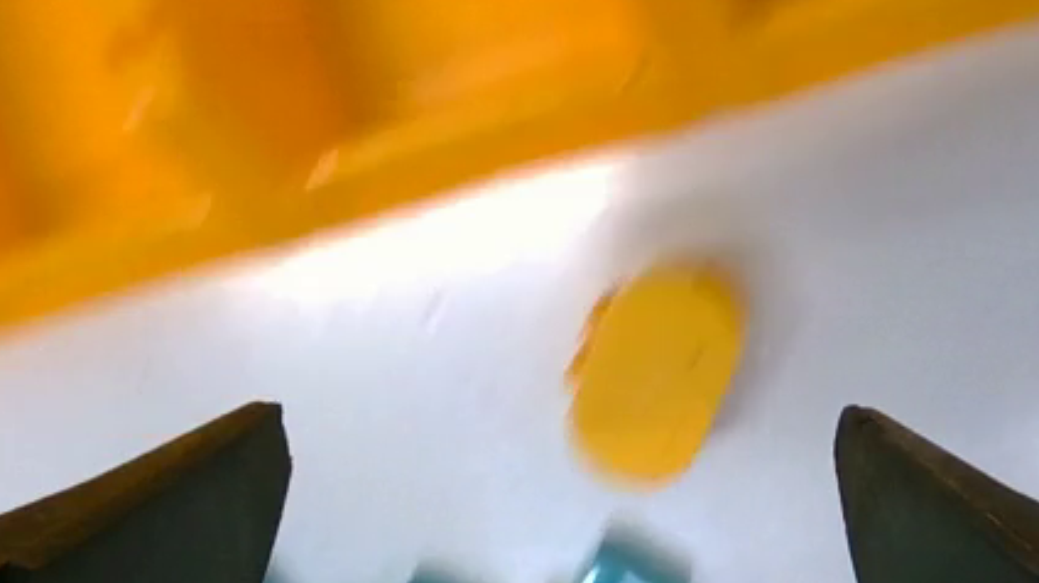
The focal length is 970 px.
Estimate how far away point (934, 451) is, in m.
0.121
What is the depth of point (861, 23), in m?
0.222
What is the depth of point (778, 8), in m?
0.222
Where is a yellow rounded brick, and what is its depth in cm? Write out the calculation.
Location: (653, 371)
Edges: (611, 473), (694, 269)
Apparent size = √((694 - 611)² + (473 - 269)²) = 220 px
Actual size ≈ 6.2 cm
Distance from the camera = focal length · actual size / apparent size = 970 · 6.2 / 220 = 27.3 cm
